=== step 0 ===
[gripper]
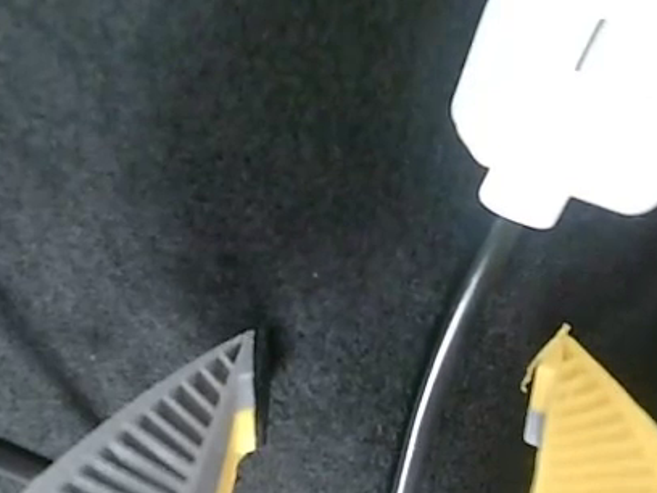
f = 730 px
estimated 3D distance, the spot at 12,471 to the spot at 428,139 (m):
0.098
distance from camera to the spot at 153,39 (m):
0.106
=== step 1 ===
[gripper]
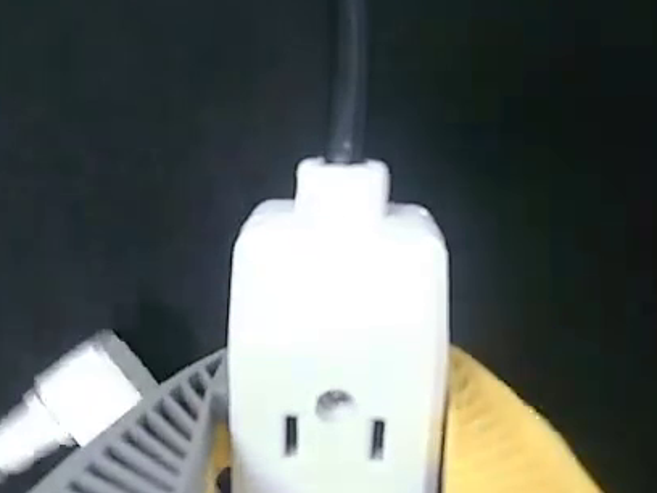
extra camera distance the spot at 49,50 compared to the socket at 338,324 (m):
0.105
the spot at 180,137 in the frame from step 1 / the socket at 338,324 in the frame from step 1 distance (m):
0.127
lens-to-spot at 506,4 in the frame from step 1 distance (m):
0.217
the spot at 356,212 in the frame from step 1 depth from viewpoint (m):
0.108
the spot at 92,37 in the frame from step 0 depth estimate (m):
0.106
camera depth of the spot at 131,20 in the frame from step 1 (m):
0.213
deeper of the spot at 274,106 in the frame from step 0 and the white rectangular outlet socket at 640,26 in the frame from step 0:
spot at 274,106 in the frame from step 0
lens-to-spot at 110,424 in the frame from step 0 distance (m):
0.095
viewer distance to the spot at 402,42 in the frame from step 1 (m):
0.217
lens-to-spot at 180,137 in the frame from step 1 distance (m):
0.217
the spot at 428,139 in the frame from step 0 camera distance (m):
0.113
